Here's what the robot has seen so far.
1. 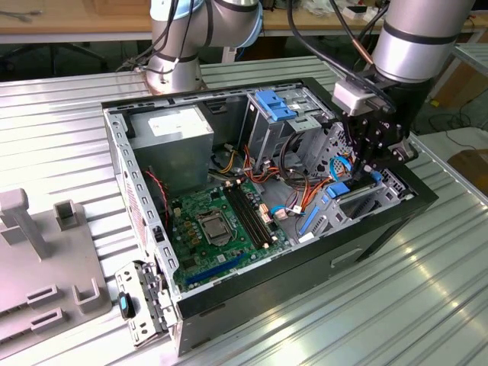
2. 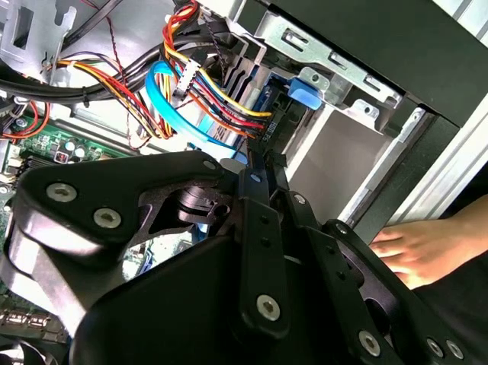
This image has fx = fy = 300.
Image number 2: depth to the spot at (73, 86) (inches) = 10.8
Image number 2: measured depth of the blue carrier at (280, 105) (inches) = 6.4
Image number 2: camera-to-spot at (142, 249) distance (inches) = 13.7
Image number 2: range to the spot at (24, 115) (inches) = 10.5
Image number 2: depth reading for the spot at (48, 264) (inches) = 2.6
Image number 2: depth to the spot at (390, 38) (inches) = 5.3
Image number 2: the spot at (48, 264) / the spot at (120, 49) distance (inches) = 9.9
